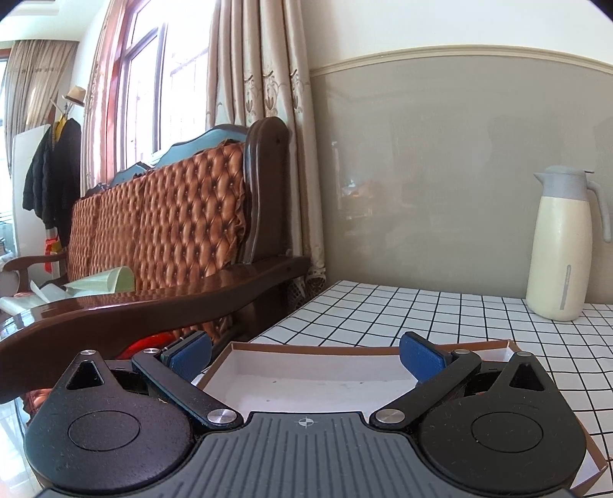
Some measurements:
Camera distance of pixel (319, 115)?
(1) 65.2 centimetres (2) 40.5 centimetres (3) 25.1 centimetres
-> (1) 65.2 centimetres
Camera-to-pixel (255, 130) range?
(1) 12.5 centimetres (2) 121.6 centimetres (3) 26.6 centimetres (4) 56.9 centimetres
-> (4) 56.9 centimetres
What's the distance from my viewpoint to pixel (107, 62)?
(1) 118.0 centimetres (2) 195.7 centimetres (3) 324.7 centimetres
-> (1) 118.0 centimetres
